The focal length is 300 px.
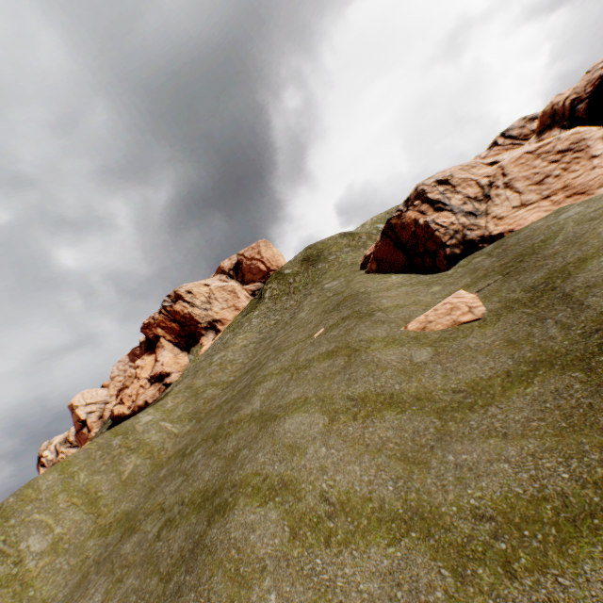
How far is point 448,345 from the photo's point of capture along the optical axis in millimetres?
9883

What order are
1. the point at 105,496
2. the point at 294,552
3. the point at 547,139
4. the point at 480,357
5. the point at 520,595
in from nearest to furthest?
the point at 520,595 < the point at 294,552 < the point at 480,357 < the point at 105,496 < the point at 547,139

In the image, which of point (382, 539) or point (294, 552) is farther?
point (294, 552)

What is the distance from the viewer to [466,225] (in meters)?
17.2

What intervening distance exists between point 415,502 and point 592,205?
12507 mm

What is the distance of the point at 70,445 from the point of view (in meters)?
55.5

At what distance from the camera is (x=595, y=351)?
19.6 feet

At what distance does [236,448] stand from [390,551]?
6925 millimetres

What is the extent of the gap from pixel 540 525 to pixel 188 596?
6.78 metres

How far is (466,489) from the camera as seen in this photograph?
5559 millimetres

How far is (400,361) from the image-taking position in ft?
34.2

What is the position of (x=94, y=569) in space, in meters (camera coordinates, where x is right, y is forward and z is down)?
(-7.26, 10.58, 9.40)

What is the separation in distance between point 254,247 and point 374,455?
48.4m

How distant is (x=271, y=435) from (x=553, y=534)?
7.25m

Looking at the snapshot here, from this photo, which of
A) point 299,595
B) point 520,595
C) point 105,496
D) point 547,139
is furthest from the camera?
point 547,139

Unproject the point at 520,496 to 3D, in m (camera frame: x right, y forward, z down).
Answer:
(3.58, 4.92, 3.18)

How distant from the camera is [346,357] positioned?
12328 mm

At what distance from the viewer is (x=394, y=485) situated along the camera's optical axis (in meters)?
6.43

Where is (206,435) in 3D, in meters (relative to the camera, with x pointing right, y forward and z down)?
(-4.54, 14.45, 6.44)

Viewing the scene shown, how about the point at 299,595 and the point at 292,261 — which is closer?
the point at 299,595

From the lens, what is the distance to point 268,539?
6.42 m

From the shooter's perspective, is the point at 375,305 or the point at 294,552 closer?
the point at 294,552

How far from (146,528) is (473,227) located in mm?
20339
